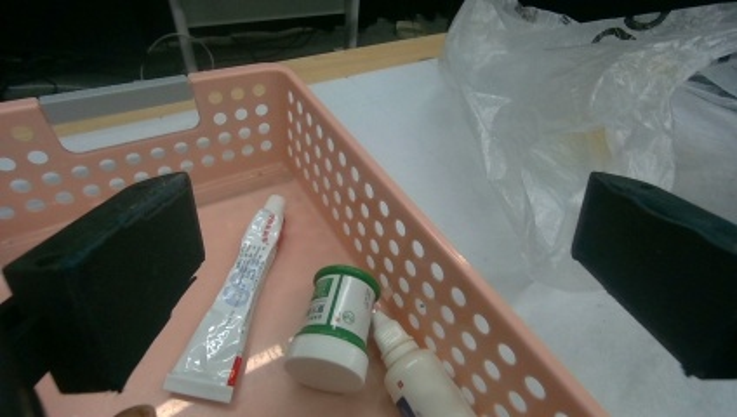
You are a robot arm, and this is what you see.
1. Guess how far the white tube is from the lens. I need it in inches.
Estimated at 8.4 inches.
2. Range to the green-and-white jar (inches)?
Maybe 7.2 inches.
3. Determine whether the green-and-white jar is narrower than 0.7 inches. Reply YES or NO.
NO
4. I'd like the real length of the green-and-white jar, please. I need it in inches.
2.5 inches.
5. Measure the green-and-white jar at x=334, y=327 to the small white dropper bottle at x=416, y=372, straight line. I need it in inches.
They're about 1.8 inches apart.
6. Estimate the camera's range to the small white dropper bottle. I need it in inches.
Depth: 7.1 inches.
